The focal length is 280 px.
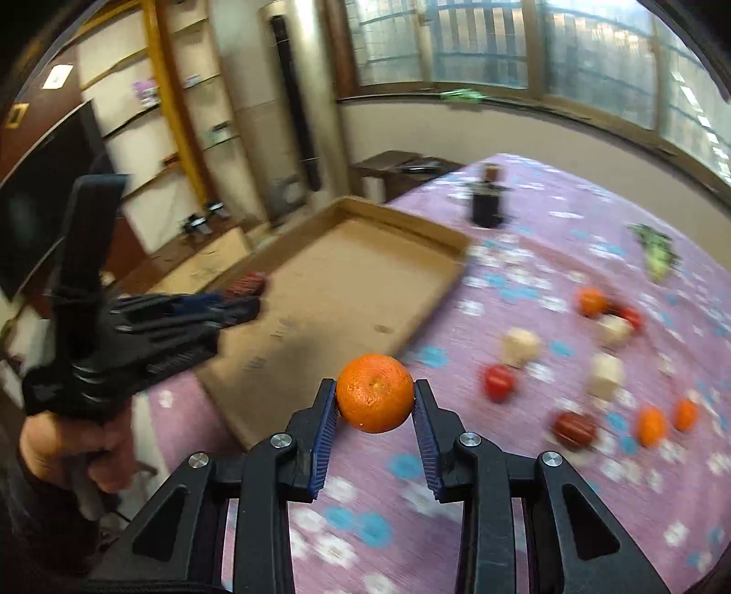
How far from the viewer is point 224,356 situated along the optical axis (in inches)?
10.42

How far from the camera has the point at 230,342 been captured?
275mm

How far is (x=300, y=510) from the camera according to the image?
16.8 centimetres

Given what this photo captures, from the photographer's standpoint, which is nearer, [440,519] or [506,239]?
[440,519]

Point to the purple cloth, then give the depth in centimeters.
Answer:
[499, 461], 6.4 centimeters

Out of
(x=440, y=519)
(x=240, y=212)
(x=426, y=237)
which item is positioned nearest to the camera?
(x=440, y=519)

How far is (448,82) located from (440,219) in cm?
143.3

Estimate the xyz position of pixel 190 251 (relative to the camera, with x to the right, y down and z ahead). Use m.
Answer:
(-1.090, -0.380, 1.389)

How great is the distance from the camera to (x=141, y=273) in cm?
134.8

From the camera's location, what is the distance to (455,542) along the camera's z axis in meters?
0.14

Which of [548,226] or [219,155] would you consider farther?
[219,155]

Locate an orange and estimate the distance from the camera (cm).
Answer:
(374, 393), 10.2 cm

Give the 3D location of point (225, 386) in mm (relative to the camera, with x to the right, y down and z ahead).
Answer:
(-144, 70, 241)

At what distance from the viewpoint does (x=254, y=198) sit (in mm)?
1800

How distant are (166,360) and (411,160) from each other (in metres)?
1.62

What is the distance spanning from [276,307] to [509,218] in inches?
14.43

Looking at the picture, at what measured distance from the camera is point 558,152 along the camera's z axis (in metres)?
0.90

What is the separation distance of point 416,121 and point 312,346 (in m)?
1.62

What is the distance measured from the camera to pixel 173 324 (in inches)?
5.00
